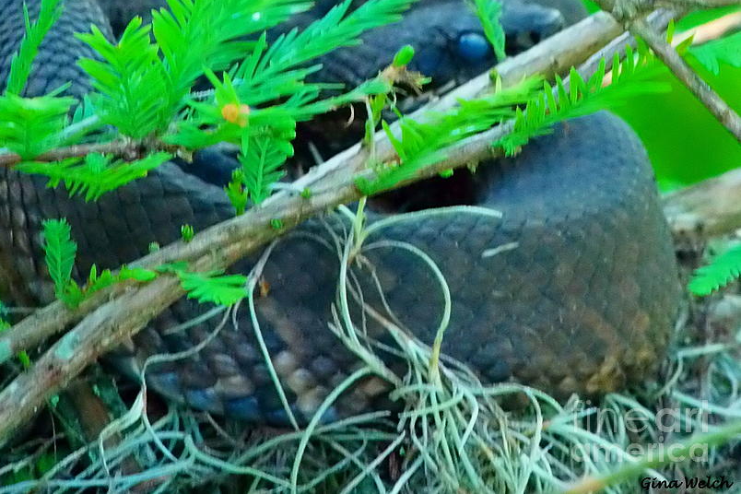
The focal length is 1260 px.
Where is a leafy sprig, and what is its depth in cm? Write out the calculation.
Location: (583, 95)
Opposite edges: (499, 143), (659, 62)
Size in pixels = √((659 - 499)² + (143 - 62)²) = 179 px
Real size ≈ 5.1 cm
Distance = focal length × real size / size in pixels = 1260 × 5.1 / 179 = 35.9 cm
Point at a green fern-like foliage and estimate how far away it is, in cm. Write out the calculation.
Location: (441, 134)
Opposite edges: (355, 183), (539, 78)
Size in pixels = √((539 - 355)² + (183 - 78)²) = 212 px
Real size ≈ 6.1 cm
Distance = focal length × real size / size in pixels = 1260 × 6.1 / 212 = 36.3 cm
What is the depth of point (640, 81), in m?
0.35
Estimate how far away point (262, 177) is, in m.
0.39
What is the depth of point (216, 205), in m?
0.47
